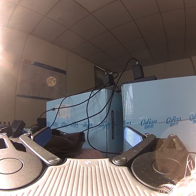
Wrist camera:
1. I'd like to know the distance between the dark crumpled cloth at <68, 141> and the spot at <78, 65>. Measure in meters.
About 3.02 m.
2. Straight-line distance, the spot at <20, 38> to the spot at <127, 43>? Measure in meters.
About 2.49 m.
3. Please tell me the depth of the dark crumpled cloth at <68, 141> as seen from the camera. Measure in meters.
About 0.25 m.
